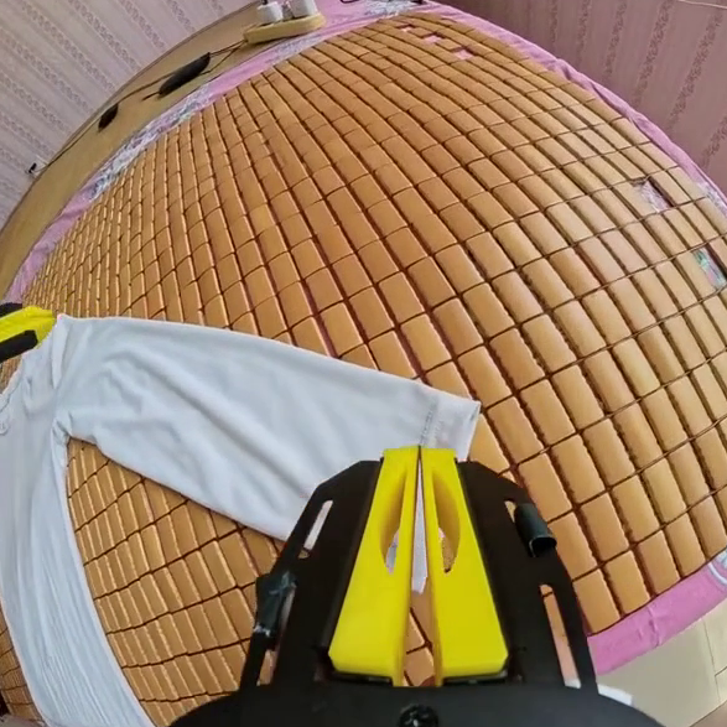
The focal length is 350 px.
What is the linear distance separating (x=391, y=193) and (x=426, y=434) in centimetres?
21.0

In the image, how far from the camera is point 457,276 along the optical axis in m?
0.244

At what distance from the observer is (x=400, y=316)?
24.7 centimetres

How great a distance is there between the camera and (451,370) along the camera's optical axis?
0.222 m

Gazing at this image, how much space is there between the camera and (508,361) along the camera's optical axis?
0.696 ft

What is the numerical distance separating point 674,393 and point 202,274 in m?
0.413

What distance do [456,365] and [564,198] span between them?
172 mm

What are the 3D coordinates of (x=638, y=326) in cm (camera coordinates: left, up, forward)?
(-18.3, 3.6, 19.2)

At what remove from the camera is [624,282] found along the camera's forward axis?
0.670 ft

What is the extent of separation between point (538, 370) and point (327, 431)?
0.145 metres

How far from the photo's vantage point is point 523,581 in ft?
0.189

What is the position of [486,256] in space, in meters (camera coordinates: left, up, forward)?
(-0.086, 0.081, 0.243)

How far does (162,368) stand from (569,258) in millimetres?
360

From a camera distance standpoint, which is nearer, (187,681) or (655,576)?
(655,576)

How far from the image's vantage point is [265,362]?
266 mm

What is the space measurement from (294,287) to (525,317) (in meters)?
0.179

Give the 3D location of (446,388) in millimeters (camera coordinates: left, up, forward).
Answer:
(-53, -15, 219)

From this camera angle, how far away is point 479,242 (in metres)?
0.249

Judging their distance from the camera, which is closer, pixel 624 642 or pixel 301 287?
pixel 624 642

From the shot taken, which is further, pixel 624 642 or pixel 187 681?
pixel 187 681

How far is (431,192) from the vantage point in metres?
0.280
